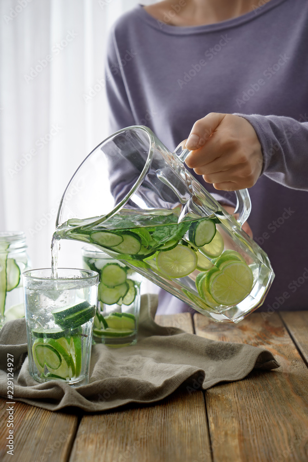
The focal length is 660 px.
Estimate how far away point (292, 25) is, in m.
1.119
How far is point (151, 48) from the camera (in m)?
1.216
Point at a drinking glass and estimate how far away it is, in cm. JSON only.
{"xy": [59, 323], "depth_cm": 70.7}
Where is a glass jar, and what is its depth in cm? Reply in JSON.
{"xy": [114, 299], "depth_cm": 87.6}
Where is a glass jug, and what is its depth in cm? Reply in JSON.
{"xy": [165, 227], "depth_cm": 67.1}
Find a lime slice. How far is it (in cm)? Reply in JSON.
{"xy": [231, 283], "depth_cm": 71.4}
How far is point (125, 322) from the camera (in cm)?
88.1
